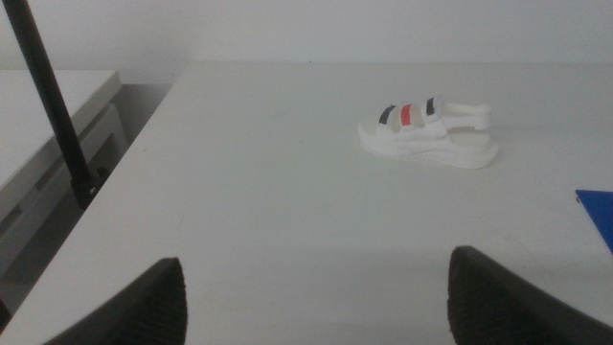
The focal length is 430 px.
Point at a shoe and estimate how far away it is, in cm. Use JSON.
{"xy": [428, 134], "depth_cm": 41.4}
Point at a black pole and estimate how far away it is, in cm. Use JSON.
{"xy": [53, 105], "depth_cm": 41.4}
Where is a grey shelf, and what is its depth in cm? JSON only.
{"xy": [48, 144], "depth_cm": 44.0}
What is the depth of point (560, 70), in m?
0.59
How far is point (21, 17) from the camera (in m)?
0.37
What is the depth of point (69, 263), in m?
0.32
